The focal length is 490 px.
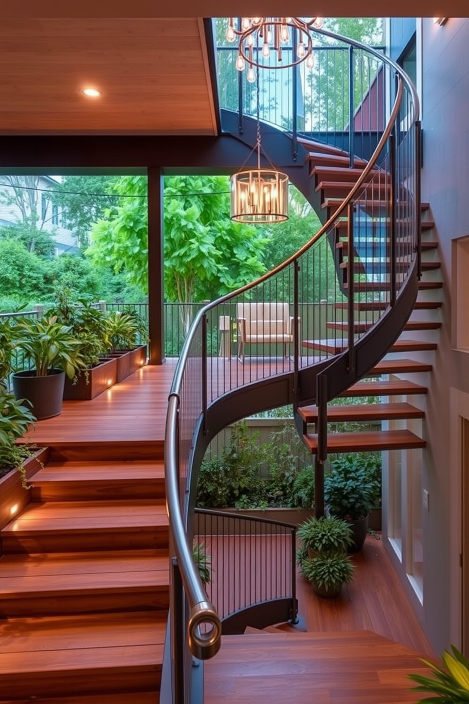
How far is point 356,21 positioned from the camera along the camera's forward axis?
10016 millimetres

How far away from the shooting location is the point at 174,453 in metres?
1.88

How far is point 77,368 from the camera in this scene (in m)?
4.44

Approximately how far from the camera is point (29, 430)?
358 centimetres

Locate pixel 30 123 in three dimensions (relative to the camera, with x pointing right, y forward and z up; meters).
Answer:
(-2.31, 5.54, 2.59)

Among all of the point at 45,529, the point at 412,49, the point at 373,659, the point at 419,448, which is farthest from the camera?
the point at 412,49

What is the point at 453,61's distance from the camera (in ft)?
13.8

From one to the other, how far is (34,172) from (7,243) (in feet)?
24.8

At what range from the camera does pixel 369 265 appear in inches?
177

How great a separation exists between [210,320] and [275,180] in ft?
4.63

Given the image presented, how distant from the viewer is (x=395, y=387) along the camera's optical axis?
4453mm

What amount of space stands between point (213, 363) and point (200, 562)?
2.76 metres

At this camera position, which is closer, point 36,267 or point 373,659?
point 373,659

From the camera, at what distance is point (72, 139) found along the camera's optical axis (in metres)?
6.01

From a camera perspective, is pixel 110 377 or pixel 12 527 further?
pixel 110 377

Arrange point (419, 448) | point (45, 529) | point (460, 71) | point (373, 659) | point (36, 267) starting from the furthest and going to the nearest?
1. point (36, 267)
2. point (419, 448)
3. point (460, 71)
4. point (373, 659)
5. point (45, 529)

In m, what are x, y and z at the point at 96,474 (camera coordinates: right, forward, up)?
(-0.88, 3.10, -0.78)

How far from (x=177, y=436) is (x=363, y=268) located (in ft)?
9.57

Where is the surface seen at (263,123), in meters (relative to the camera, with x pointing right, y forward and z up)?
(0.36, 6.00, 2.80)

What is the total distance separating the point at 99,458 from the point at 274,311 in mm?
4687

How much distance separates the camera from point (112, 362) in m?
5.38

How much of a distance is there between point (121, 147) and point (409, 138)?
11.2ft

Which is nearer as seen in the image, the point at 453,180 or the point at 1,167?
the point at 453,180
